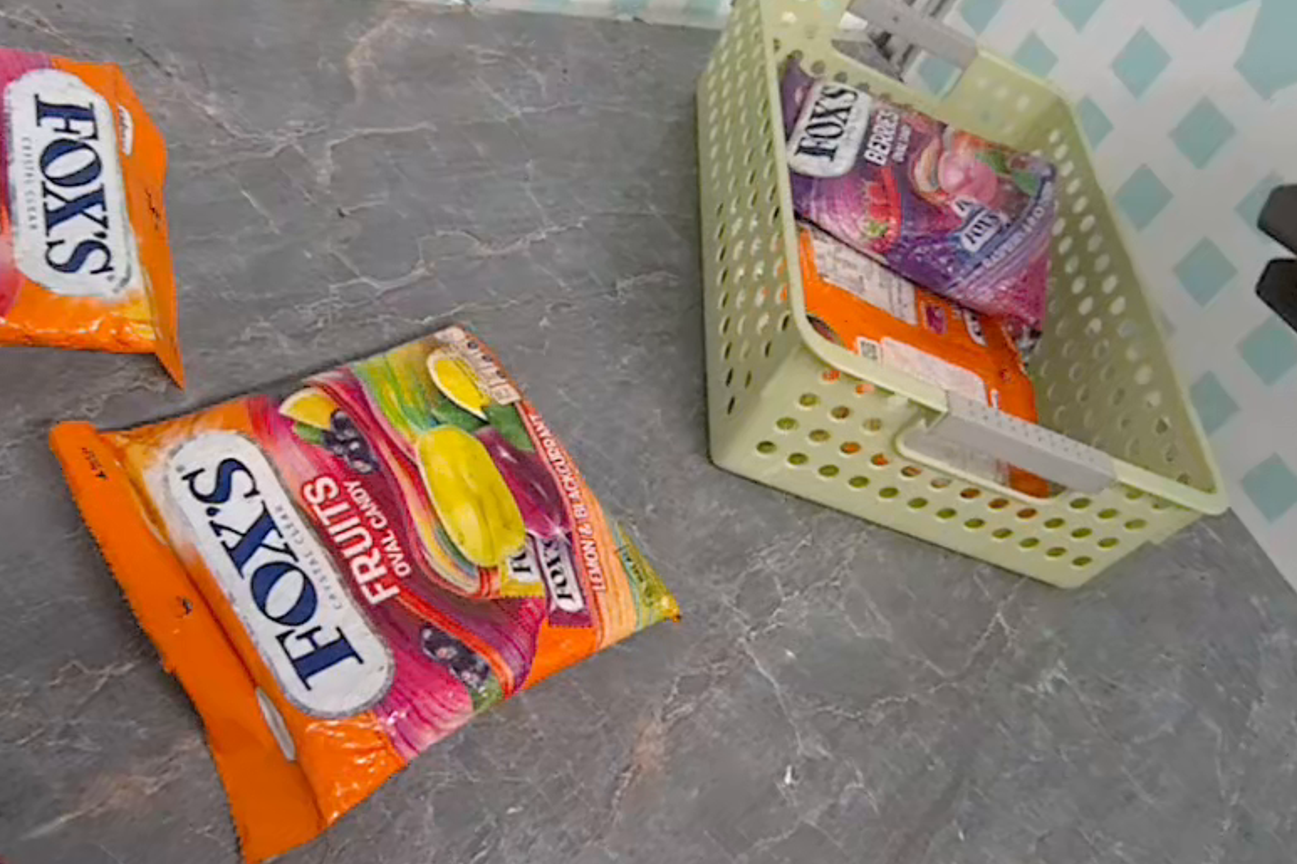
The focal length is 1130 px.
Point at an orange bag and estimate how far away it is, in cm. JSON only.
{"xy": [364, 554], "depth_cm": 35.4}
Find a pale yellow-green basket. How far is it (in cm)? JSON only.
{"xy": [824, 421], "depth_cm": 43.6}
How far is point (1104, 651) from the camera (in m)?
0.508
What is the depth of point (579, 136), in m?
0.564
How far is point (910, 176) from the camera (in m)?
0.545
